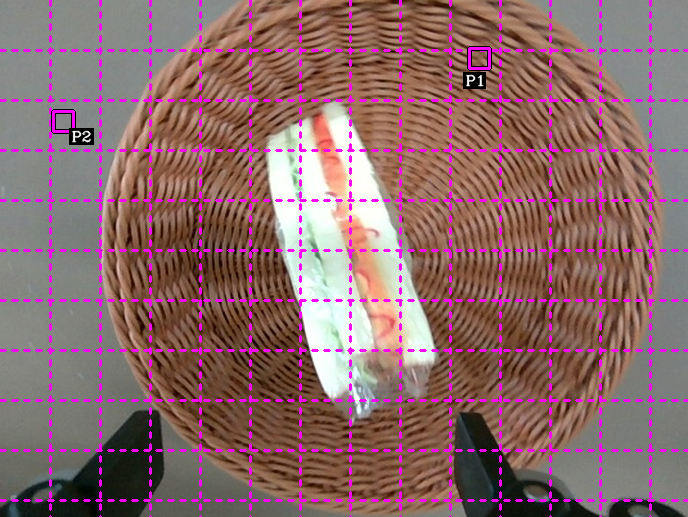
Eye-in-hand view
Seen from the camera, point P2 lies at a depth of 29.8 cm.
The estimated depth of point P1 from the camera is 26.1 cm.
